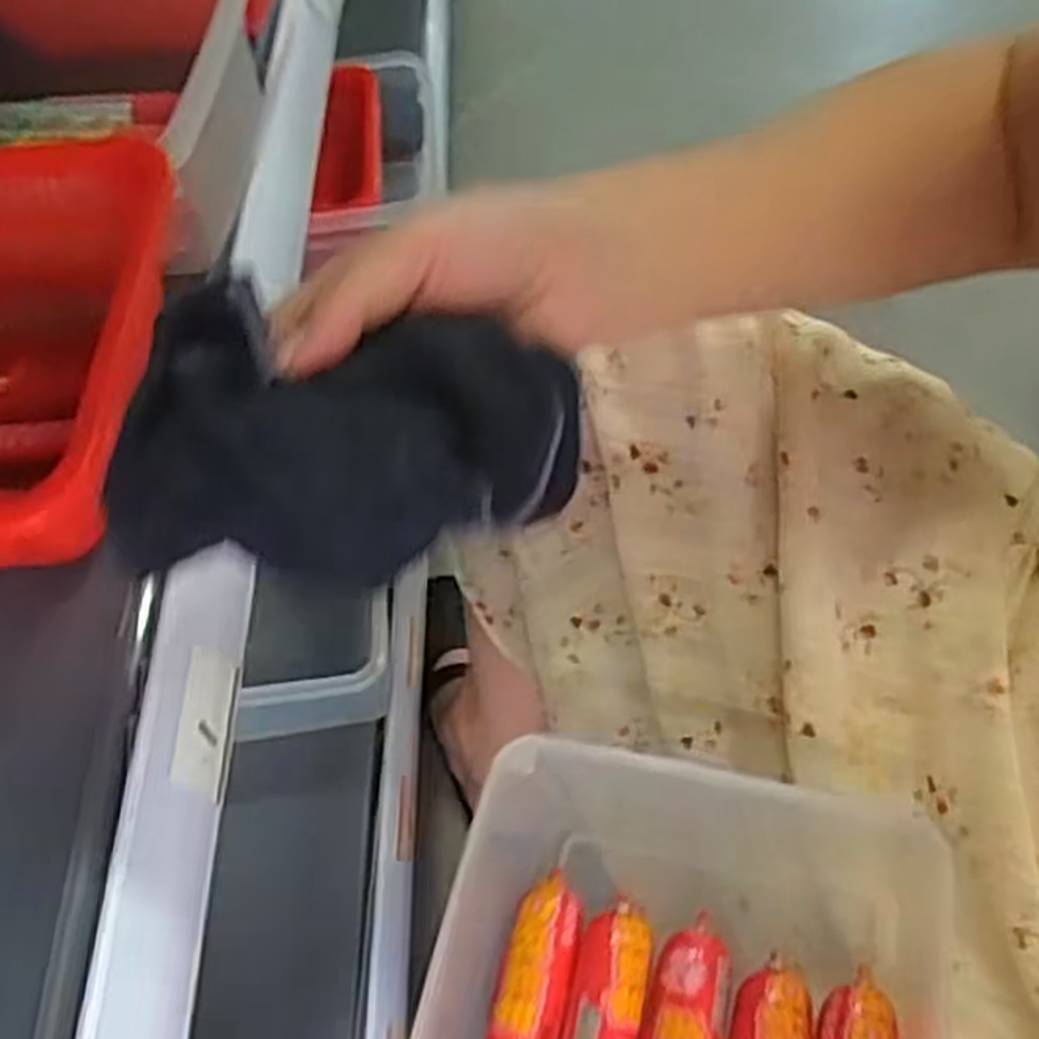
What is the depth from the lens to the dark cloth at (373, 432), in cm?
31.7
